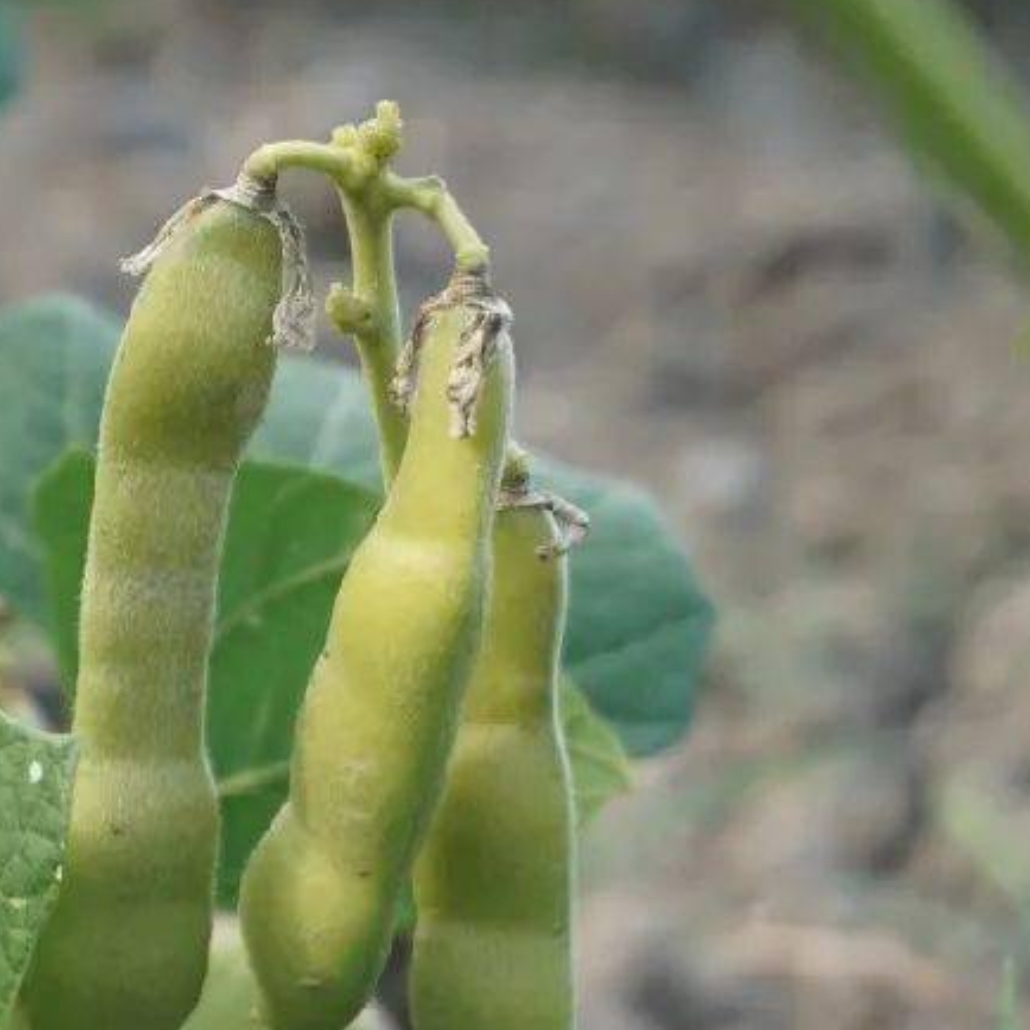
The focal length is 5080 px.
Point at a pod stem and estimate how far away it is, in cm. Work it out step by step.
Location: (373, 243)
Edges: (352, 126), (390, 480)
Span in the image = sqrt((390 - 352)**2 + (480 - 126)**2) = 356 px
Real span ~ 3.4 cm
Distance from the camera = focal length * real span / span in the image = 5080 * 3.4 / 356 = 48.5 cm
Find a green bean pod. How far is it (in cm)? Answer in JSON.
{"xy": [160, 649], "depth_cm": 49.2}
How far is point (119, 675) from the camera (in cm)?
49.4
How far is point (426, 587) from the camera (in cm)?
47.6
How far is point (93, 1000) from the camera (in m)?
0.50
